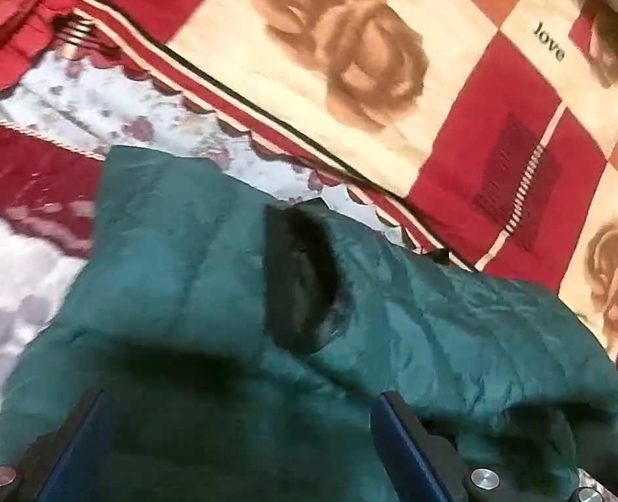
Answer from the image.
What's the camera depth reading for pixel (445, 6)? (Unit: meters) 0.365 meters
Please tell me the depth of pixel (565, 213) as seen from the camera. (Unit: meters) 0.464 meters
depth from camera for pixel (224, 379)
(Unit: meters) 0.182 meters
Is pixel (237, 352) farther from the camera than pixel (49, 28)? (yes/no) no
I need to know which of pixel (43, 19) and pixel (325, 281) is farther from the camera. pixel (43, 19)
